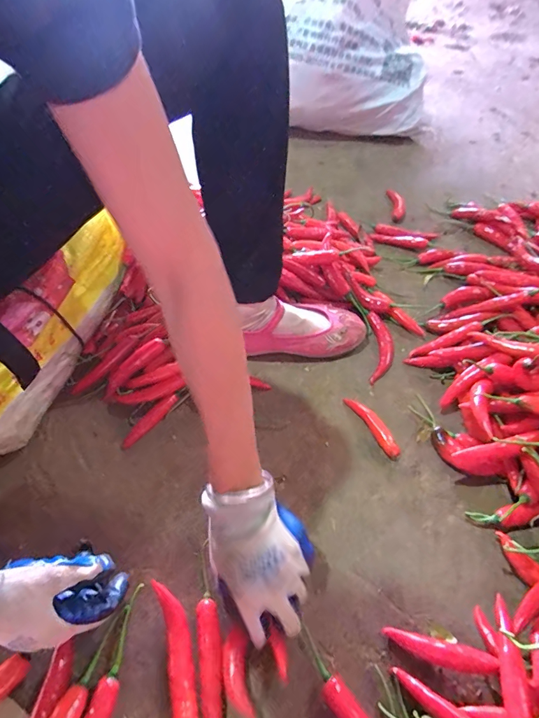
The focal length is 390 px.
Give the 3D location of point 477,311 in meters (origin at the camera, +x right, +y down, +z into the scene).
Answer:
(0.318, -0.072, 0.596)

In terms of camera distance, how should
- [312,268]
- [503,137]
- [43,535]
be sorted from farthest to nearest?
[503,137] → [312,268] → [43,535]

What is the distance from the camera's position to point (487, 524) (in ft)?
1.45

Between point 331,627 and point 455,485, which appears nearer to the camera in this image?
point 331,627

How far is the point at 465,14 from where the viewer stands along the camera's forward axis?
63.89 inches

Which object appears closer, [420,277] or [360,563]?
[360,563]

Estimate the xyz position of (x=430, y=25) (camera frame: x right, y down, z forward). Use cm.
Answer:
(59.8, -124.0, 145.1)

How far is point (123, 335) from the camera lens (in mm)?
568

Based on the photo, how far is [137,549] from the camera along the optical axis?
442 mm

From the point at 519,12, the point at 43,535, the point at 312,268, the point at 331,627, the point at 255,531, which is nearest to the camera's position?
the point at 255,531

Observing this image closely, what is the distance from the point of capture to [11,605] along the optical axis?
30.6 centimetres

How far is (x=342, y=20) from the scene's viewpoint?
32.27 inches

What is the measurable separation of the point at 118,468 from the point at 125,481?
0.02 meters

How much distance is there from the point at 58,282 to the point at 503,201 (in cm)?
81.8

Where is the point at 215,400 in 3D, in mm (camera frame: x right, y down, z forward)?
(-46, 36, 336)

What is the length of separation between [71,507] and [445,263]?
0.67m

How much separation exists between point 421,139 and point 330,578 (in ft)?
3.29

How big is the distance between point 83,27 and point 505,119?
1.17 meters

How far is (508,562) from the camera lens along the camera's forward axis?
42.7 cm

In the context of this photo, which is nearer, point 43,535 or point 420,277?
point 43,535

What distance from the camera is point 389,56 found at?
0.89 meters

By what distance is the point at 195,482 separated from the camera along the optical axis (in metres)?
0.48

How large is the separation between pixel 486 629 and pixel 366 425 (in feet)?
0.78
